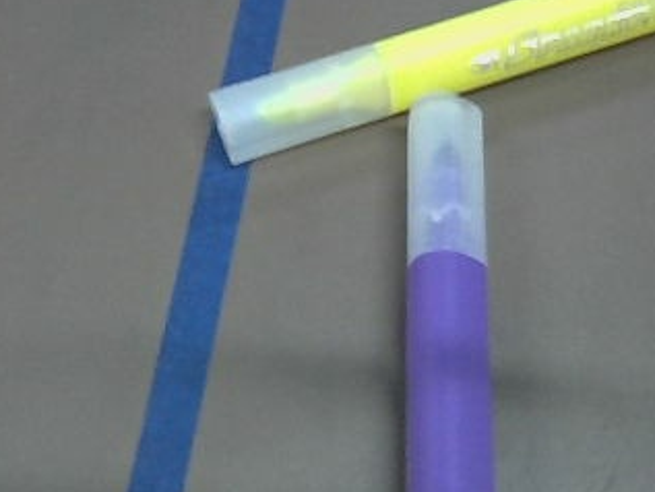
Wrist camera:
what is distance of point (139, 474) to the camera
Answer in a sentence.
In this image, the depth of point (139, 474) is roughly 17.5 centimetres.
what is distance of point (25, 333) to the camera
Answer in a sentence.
In this image, the depth of point (25, 333) is roughly 18.7 centimetres.
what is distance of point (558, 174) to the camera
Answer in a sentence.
In this image, the depth of point (558, 174) is roughly 20.1 centimetres.
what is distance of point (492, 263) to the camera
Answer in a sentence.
In this image, the depth of point (492, 263) is roughly 19.2 centimetres.
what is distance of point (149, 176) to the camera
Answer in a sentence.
In this image, the depth of point (149, 176) is roughly 20.2 centimetres.
